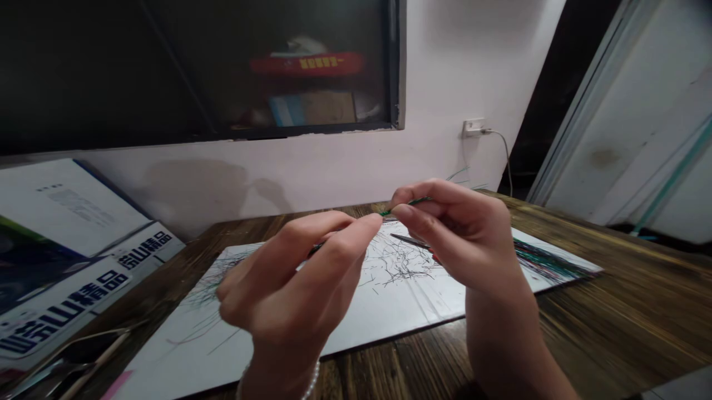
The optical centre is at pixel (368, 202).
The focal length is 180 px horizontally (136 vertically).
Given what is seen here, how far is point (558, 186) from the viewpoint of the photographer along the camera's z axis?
1356 millimetres

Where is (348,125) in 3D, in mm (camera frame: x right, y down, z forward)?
(-75, -373, 643)

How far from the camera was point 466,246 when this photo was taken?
9.6 cm

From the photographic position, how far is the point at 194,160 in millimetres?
595

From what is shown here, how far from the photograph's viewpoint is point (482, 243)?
101 mm

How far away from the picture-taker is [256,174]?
0.628 metres

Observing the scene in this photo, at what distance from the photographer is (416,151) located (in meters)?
0.712

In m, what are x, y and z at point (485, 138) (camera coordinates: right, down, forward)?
(0.479, -0.351, 0.722)

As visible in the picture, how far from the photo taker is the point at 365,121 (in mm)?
649

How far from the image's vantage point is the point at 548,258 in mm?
374

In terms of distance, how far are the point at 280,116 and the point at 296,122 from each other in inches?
2.12

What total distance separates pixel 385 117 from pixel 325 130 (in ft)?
0.769

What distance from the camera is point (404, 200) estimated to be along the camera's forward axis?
0.370 feet

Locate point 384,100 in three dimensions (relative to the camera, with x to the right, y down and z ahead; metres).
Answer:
(0.054, -0.491, 0.635)

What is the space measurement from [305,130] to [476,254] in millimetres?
704

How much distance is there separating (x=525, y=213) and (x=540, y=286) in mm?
387
